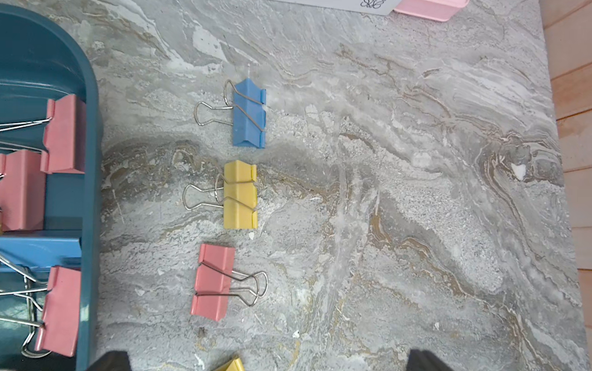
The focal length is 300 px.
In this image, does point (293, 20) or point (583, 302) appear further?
point (583, 302)

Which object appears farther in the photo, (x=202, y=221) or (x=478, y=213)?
(x=478, y=213)

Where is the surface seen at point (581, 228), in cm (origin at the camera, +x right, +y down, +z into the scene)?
(36.9, 5.3, 42.8)

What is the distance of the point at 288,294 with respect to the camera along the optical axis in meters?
0.26

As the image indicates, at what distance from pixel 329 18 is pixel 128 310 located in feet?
1.01

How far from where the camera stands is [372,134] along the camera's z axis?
31.3 cm

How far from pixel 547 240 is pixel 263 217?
33.5 centimetres

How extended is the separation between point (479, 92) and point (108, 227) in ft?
1.32

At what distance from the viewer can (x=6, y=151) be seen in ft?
0.67

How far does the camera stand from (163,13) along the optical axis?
0.26m

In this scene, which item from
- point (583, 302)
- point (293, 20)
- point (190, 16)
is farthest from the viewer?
point (583, 302)

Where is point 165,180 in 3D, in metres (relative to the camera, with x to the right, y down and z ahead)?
(-0.107, -0.003, 0.240)

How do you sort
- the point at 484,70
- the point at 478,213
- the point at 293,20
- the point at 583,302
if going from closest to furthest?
the point at 293,20 → the point at 478,213 → the point at 484,70 → the point at 583,302

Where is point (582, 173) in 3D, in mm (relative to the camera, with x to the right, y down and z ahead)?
(371, -13, 431)

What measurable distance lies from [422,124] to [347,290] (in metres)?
0.18

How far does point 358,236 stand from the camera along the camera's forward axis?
0.29 m

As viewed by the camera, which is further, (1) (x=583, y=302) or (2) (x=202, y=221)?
(1) (x=583, y=302)

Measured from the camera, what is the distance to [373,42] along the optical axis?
0.33m

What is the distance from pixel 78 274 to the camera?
0.19 meters

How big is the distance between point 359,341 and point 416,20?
320 millimetres

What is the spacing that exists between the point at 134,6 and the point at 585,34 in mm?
542

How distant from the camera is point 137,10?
0.25 metres

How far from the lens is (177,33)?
0.26 metres
